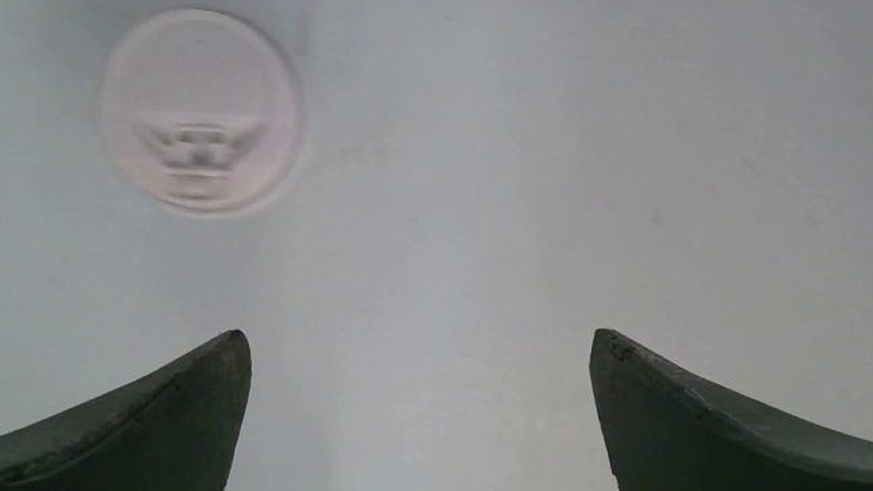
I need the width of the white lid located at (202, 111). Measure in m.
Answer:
0.081
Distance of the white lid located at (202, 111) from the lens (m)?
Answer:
0.238
